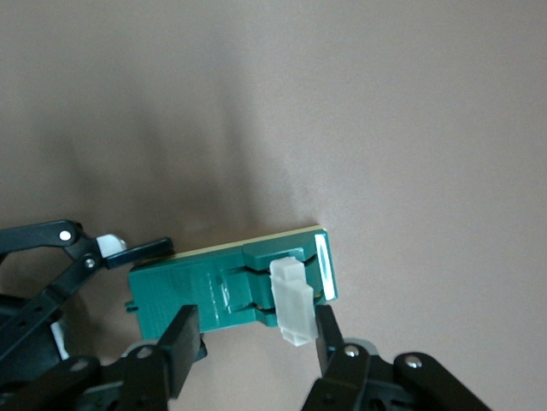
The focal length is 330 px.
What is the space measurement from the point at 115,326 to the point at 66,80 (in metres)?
0.162

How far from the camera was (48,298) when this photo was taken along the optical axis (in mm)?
170

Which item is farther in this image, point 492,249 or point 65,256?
point 492,249

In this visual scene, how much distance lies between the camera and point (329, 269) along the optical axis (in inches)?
7.90

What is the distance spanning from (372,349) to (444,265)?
0.265ft

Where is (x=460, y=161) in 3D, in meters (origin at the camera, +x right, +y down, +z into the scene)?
(0.130, -0.032, 0.231)

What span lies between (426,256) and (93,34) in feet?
0.868

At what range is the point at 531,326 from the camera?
24.7cm

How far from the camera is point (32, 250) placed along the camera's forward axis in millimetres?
212

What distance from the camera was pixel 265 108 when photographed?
0.217m

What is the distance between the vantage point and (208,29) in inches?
8.24

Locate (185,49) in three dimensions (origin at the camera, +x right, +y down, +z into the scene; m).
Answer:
(-0.057, -0.100, 0.209)

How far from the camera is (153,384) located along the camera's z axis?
0.297ft

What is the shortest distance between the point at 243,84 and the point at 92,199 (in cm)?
12.3

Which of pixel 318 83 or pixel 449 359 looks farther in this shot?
pixel 449 359

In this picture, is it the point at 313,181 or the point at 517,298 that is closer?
the point at 313,181

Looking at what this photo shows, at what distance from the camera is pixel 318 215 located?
0.741 feet

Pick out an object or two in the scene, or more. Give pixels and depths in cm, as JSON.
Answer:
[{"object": "switch", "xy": [197, 291], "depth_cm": 19.3}]
